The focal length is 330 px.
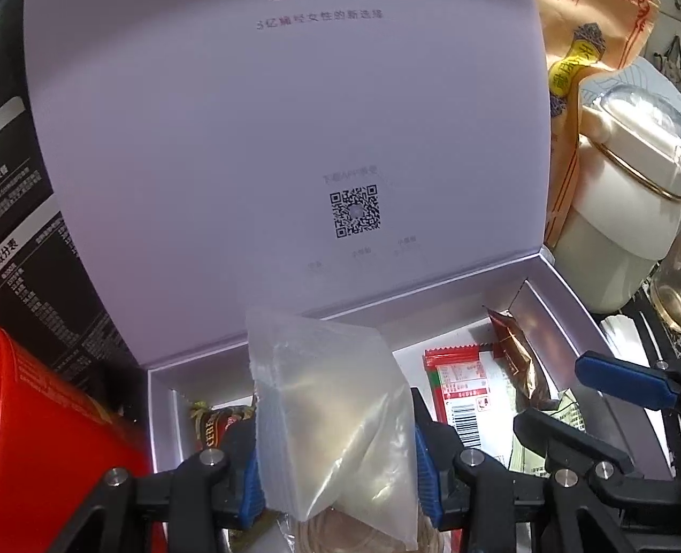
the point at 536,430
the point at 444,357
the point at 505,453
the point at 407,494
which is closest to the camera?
the point at 407,494

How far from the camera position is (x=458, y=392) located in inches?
6.40

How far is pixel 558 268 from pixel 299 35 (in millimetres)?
211

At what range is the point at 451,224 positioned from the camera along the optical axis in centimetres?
14.0

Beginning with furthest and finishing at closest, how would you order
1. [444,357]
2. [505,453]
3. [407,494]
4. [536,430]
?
1. [444,357]
2. [505,453]
3. [536,430]
4. [407,494]

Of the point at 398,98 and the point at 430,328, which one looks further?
the point at 430,328

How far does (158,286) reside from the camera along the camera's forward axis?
0.12 metres

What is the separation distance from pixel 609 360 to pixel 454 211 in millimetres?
104

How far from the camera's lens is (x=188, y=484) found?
0.06 meters

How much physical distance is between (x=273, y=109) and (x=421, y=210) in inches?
2.80

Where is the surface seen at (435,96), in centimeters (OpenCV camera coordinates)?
(3.7, -7.1, 11.1)

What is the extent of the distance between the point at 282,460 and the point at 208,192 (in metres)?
0.09

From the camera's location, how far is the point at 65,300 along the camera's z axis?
11.3cm

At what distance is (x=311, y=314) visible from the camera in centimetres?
14.2

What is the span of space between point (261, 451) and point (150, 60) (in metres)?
0.13

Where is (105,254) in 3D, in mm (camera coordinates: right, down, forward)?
(-90, -11, 103)

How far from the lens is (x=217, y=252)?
11.7cm

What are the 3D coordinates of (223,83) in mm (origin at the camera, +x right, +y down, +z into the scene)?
(-38, -65, 91)

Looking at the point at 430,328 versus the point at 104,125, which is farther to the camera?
the point at 430,328

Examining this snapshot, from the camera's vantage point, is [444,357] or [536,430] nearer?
[536,430]

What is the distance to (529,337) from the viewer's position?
0.19 m

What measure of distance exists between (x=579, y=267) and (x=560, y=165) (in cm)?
7.4

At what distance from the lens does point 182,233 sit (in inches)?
4.31
